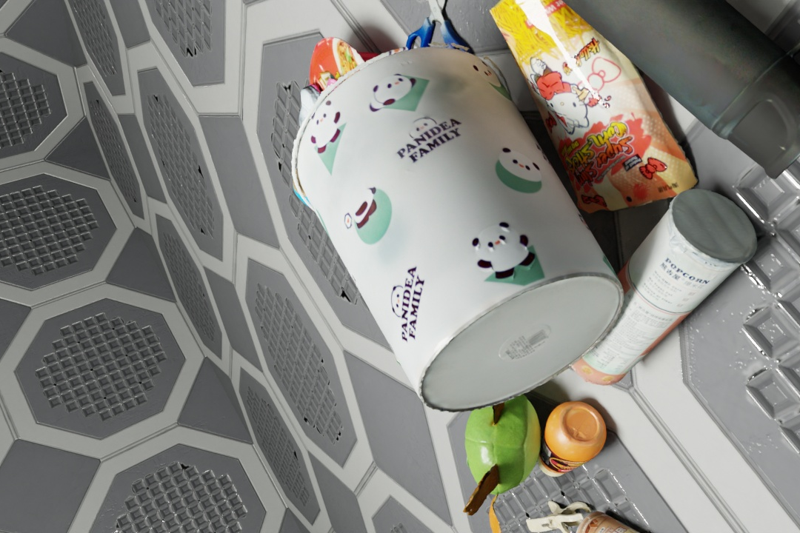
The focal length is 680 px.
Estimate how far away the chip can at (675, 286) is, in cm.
58.9
